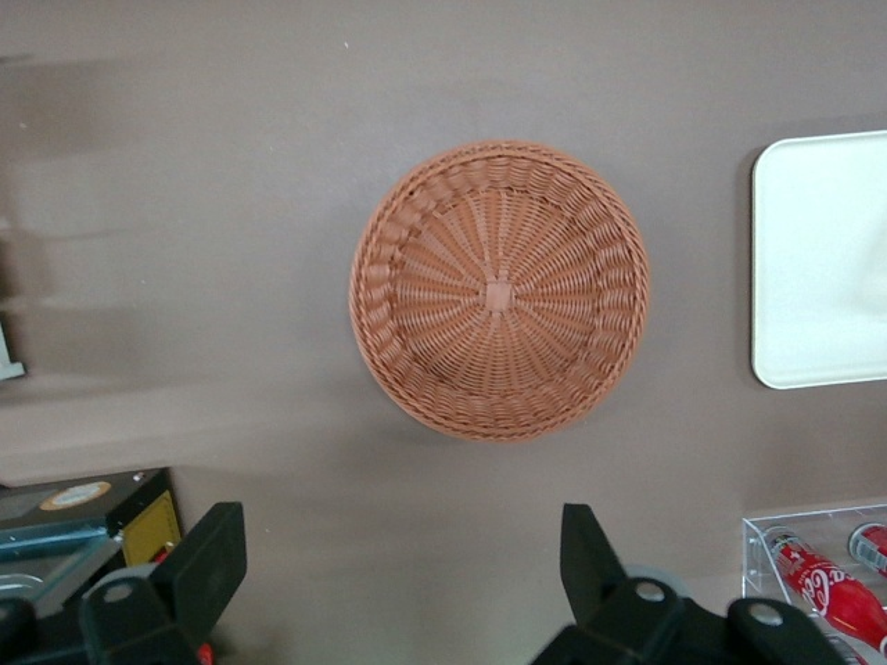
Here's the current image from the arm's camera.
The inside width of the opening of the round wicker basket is 27.5 cm.
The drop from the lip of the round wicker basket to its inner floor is 4.5 cm.
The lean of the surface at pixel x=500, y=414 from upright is 37°.
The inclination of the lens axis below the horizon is 82°.
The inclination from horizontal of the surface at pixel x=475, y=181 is 52°.
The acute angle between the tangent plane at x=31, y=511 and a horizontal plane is 88°.
